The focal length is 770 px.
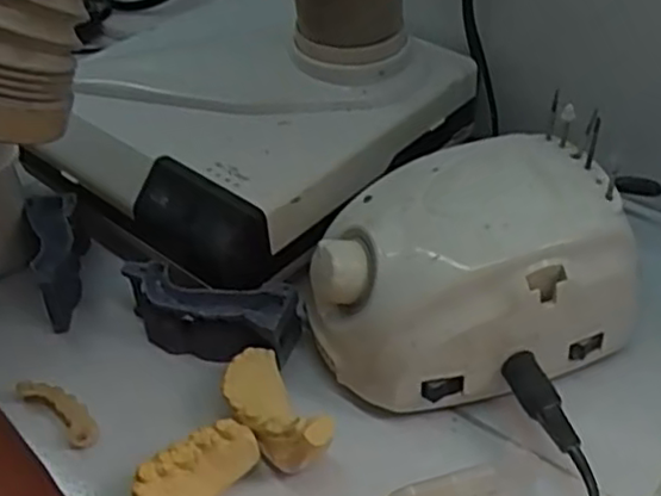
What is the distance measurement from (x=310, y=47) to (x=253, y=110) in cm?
4.4

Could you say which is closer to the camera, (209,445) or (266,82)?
(209,445)

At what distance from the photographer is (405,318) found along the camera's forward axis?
32.0 centimetres

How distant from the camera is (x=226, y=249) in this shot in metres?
0.357

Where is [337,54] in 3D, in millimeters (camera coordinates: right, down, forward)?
(4, -100, 398)

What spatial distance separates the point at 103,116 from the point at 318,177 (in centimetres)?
12.1

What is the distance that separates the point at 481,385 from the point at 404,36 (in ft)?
0.635

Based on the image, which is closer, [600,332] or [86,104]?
[600,332]

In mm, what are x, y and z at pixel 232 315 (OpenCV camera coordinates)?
(-45, 31, 358)

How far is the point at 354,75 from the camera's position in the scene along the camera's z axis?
1.332 feet

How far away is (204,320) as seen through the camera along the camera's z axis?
360 mm

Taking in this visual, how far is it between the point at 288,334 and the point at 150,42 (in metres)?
0.200

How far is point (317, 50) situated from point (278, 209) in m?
0.093

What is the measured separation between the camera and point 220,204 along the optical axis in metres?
0.360

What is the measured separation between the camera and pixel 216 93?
404mm

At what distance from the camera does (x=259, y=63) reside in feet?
1.345

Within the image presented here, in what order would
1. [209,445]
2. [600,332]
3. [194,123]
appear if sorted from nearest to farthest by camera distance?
[209,445]
[600,332]
[194,123]

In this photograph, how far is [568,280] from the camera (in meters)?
0.322

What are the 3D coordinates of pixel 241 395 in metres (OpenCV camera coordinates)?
(-0.039, 0.064, 0.333)

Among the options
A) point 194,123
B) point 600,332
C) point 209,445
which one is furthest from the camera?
point 194,123

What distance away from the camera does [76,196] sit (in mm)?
409

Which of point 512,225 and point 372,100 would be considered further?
point 372,100

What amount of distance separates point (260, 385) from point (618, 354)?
170mm
